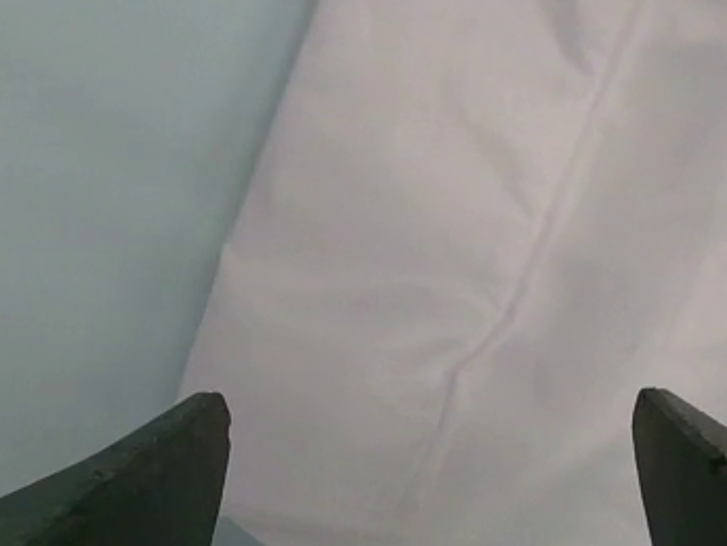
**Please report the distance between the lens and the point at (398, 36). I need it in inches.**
Approx. 9.0 in

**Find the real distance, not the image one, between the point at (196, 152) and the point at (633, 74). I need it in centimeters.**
Approx. 13.0 cm

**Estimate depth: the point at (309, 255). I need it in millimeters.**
Approx. 232 mm

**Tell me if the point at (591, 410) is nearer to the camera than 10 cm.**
Nope

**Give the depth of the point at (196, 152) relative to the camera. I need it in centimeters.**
Approx. 25.5 cm

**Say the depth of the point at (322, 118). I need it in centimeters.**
Approx. 23.3 cm

